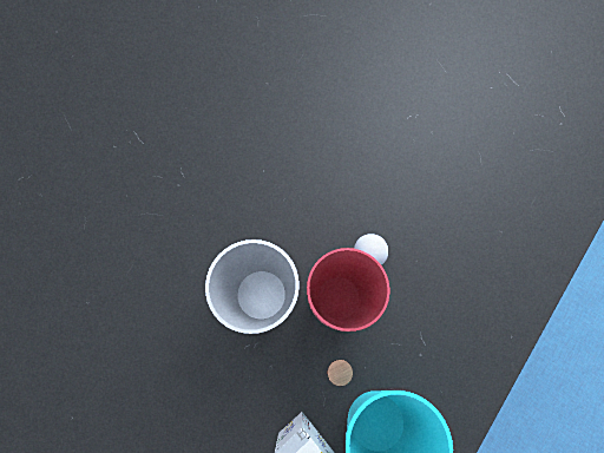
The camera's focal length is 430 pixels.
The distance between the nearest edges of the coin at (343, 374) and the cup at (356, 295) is 4 centimeters.
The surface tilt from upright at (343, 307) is 90 deg.
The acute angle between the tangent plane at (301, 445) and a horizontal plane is 0 deg.
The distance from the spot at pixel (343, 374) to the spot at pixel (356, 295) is 8 centimeters.
